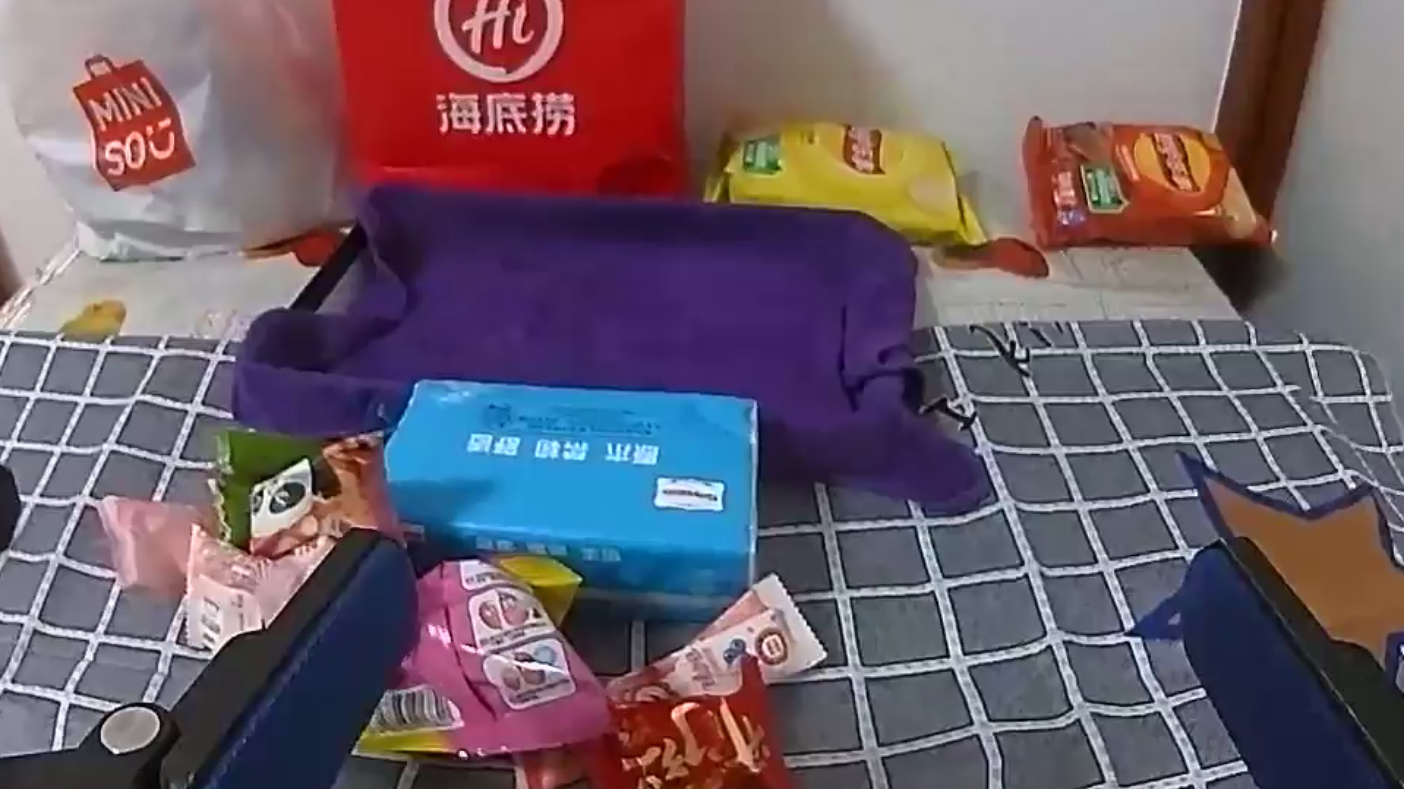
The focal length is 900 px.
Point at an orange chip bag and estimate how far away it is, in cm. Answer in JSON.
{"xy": [1160, 186], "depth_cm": 63.8}
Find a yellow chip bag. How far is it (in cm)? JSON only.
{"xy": [899, 179], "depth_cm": 61.8}
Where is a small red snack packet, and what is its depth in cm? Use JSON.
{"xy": [672, 754], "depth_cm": 26.8}
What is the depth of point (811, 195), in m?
0.595
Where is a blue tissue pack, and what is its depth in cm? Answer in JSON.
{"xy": [639, 489], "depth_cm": 33.3}
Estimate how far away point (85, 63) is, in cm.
44.6
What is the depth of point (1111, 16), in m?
0.664
